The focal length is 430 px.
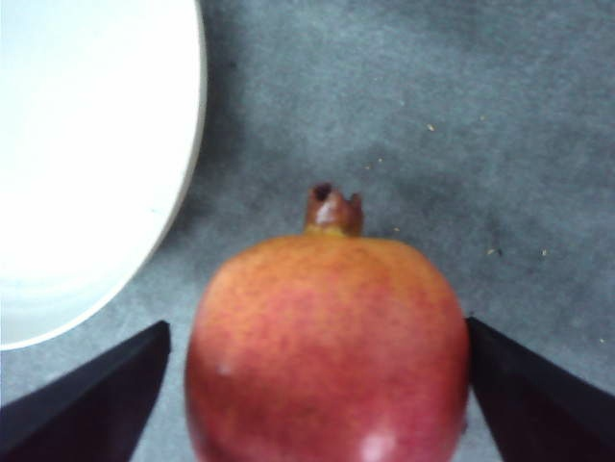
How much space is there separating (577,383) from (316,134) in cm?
10.7

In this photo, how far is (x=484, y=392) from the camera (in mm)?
106

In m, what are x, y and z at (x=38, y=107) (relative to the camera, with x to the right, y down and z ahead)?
(-0.113, -0.050, 0.178)

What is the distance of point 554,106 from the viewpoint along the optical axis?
13.6 centimetres

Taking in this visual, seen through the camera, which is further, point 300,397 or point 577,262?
point 577,262

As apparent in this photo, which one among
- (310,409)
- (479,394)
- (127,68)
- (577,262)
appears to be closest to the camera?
(310,409)

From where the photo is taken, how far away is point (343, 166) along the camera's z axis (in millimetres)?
153

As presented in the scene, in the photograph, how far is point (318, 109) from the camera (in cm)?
15.3

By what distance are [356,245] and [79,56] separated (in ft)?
0.47

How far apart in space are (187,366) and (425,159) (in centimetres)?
9.8

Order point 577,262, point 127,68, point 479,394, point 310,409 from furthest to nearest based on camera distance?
1. point 127,68
2. point 577,262
3. point 479,394
4. point 310,409

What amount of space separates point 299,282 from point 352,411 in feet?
0.09

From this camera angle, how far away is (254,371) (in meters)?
0.09

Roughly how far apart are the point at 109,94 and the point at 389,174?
112mm

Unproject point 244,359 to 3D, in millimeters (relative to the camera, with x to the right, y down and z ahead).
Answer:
(-15, 27, 91)

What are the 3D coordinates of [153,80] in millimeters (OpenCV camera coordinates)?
(-60, -55, 160)

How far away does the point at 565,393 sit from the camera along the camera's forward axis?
0.08 m

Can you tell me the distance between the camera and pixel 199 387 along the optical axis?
9.5cm

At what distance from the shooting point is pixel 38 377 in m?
0.19

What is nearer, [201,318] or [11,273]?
[201,318]

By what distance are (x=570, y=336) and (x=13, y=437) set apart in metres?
0.15

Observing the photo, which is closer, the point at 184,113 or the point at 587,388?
the point at 587,388

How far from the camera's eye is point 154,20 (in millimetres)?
156
